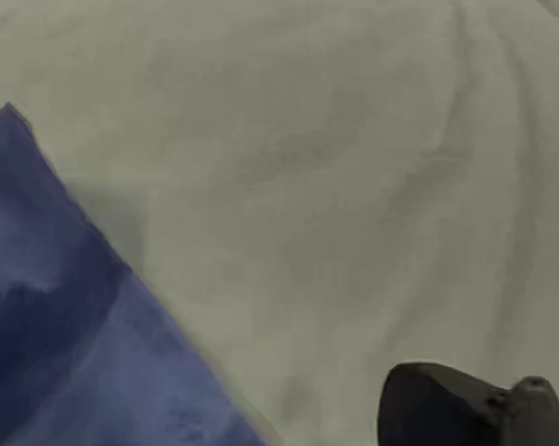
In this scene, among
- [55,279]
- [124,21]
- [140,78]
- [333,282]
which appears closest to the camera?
[55,279]

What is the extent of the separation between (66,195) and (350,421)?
0.148 meters

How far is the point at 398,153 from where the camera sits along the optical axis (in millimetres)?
203

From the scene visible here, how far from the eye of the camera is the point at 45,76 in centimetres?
20.8

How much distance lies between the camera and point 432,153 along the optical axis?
0.677 feet

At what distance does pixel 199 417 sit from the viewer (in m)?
0.122

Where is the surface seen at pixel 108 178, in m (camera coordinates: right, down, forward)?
(-0.079, -0.020, 0.173)

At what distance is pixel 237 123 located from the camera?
20.1 centimetres

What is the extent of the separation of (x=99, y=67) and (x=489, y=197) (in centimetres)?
23.7

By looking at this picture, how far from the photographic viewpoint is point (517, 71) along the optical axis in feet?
0.872

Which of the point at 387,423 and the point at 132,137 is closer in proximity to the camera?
the point at 387,423

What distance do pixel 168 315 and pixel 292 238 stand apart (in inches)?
2.35

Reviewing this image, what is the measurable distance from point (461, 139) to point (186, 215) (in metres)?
0.157

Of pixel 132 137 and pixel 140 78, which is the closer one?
pixel 132 137

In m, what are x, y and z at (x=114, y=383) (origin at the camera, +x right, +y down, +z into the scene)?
(-0.054, 0.057, 0.123)

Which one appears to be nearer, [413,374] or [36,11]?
[413,374]

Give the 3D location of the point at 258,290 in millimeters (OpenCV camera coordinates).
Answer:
(-8, 26, 154)

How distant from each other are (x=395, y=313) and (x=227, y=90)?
144mm

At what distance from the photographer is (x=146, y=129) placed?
192mm

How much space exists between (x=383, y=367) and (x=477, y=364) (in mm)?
43

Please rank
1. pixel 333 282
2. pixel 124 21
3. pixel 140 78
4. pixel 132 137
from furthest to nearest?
1. pixel 124 21
2. pixel 140 78
3. pixel 132 137
4. pixel 333 282

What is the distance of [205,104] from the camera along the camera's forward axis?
20.7 centimetres

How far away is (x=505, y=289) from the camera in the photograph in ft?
0.550
